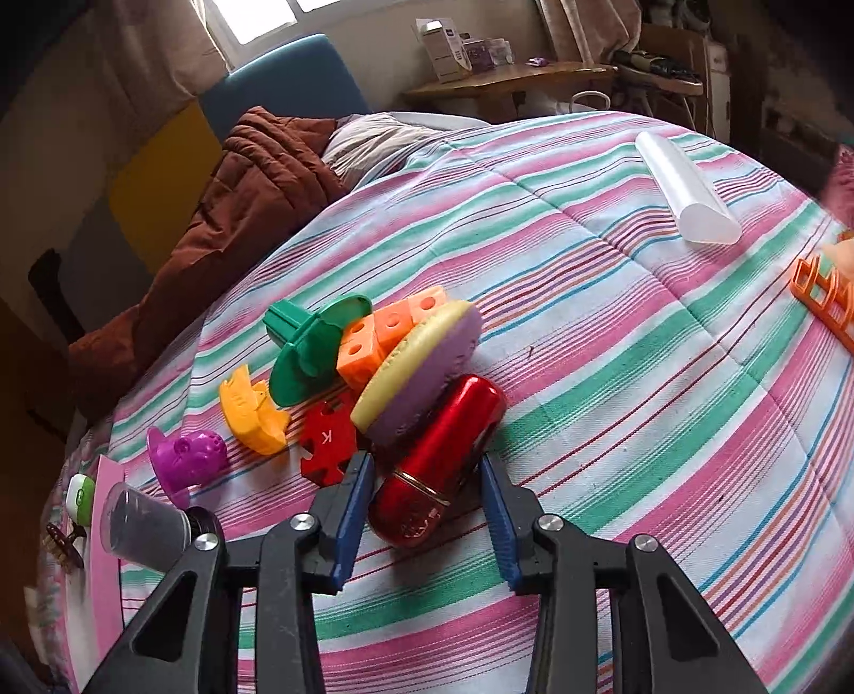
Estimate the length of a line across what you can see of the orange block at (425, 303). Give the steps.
Real span: about 1.9 cm
Opposite edges: (410, 311), (445, 294)
Apparent span = sqrt((445 - 410)^2 + (311 - 294)^2) = 39 px
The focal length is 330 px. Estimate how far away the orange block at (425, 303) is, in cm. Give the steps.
Distance = focal length * real span / apparent span = 330 * 1.9 / 39 = 16.1 cm
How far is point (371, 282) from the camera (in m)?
0.223
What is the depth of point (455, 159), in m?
0.296
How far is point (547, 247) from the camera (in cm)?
18.4
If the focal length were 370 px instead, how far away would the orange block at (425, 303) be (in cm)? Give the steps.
Distance = focal length * real span / apparent span = 370 * 1.9 / 39 = 18.0 cm
